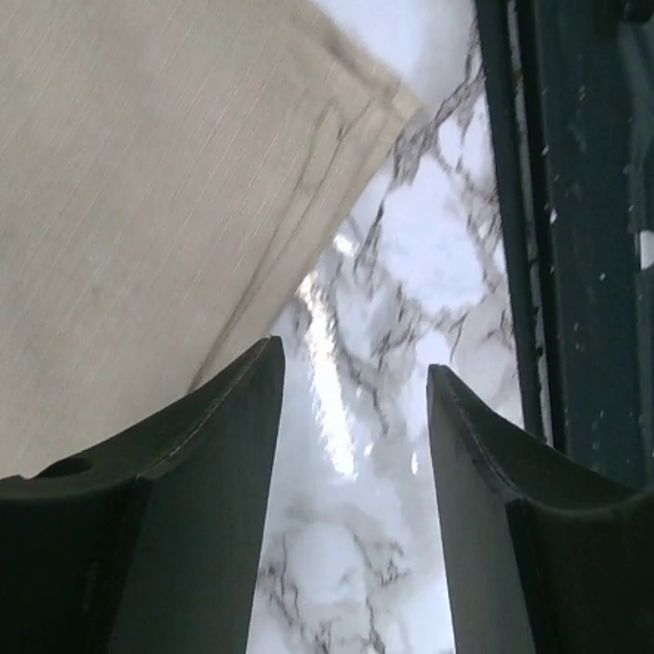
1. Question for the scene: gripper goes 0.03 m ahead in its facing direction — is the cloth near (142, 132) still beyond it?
yes
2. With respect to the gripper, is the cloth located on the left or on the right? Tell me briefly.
Left, that's it.
